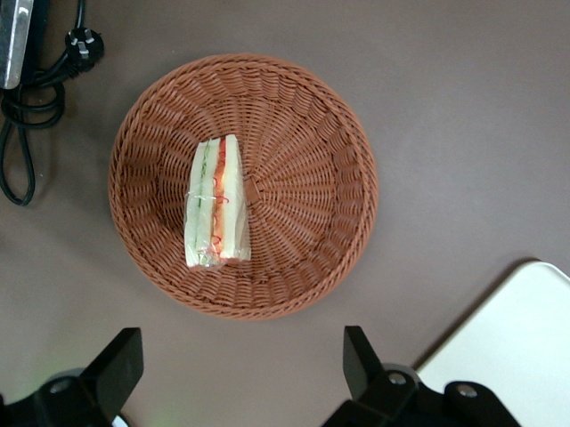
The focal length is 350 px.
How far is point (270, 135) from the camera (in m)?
0.40
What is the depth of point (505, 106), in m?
0.40
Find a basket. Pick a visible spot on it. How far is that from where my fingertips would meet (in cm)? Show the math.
Where the fingertips would meet: at (261, 328), depth ≈ 16.3 cm
Basket: at (294, 178), depth ≈ 40.3 cm
Forward = object depth - fingertip depth = 40.3 - 16.3 = 24.0 cm
Right of the fingertips ≈ 2.0 cm
Down from the fingertips ≈ -9.9 cm
Straight-line distance = √(forward² + right² + down²) = √(24.0² + 2.0² + (-9.9)²) = 26.0 cm
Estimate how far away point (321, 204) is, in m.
0.41
